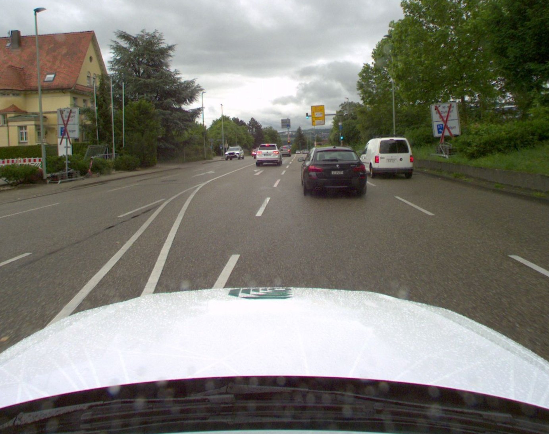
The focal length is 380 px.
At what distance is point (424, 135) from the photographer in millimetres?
22068

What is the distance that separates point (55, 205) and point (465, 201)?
37.7 ft

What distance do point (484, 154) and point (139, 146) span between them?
80.1 ft

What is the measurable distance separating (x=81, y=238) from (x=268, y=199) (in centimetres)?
550

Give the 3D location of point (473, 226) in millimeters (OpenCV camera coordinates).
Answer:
(3505, 115, 7197)

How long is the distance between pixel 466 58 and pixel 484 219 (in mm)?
15266

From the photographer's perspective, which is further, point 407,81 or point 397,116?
point 397,116

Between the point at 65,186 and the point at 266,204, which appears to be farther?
the point at 65,186

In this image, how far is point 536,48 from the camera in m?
10.7

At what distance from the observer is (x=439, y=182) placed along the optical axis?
15.0 m

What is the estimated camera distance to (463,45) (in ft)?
60.6

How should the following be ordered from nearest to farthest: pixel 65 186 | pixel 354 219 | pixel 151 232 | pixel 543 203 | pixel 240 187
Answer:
pixel 151 232 → pixel 354 219 → pixel 543 203 → pixel 240 187 → pixel 65 186

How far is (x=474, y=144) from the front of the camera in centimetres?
1553

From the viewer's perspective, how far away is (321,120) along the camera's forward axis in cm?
5760

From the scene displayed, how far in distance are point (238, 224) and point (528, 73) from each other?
383 inches

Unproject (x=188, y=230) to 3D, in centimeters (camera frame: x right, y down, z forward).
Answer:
(-163, 22, 730)

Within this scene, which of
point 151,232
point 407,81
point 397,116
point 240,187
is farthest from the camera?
point 397,116

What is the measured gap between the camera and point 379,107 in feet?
106

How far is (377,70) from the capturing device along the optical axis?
28732mm

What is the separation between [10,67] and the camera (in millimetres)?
40482

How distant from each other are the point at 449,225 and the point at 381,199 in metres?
3.46

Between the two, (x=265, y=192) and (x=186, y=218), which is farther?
(x=265, y=192)

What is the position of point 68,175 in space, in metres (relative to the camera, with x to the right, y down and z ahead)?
(-11.35, -2.21, 20.53)
